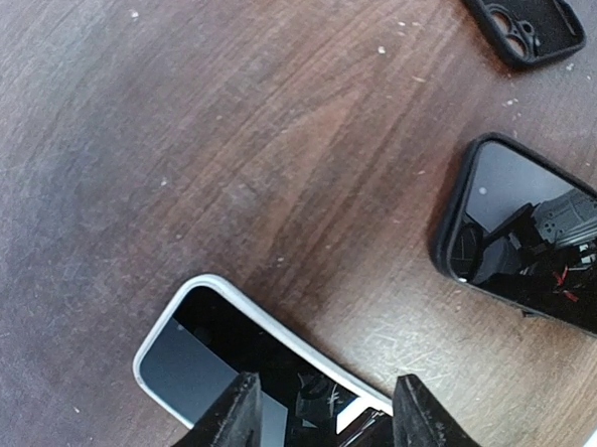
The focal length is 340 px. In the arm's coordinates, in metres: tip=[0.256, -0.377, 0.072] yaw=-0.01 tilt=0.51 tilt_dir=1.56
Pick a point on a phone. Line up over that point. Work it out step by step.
Phone: pixel (527, 235)
Where the gripper would land: (328, 338)
Offset right in the picture ~ 0.098 m
Offset up in the picture ~ 0.048 m
Picture right, in the arm's axes = (cos(yaw), sin(yaw)) = (cos(-0.01), sin(-0.01)) = (1.000, -0.010)
Picture up, in the arm's axes = (-sin(yaw), cos(yaw)) = (0.010, 1.000)
Move = offset right * picture right + offset up * picture up = 0.098 * (1.000, -0.010) + 0.048 * (0.010, 1.000) = (0.098, 0.047) m
Target = tip + move = (0.256, -0.377) + (0.098, 0.047) = (0.354, -0.330) m
Distance to move = sqrt(0.098**2 + 0.047**2) = 0.109 m
Lined up before the move (within 0.02 m)? 0.109 >= 0.02, so no
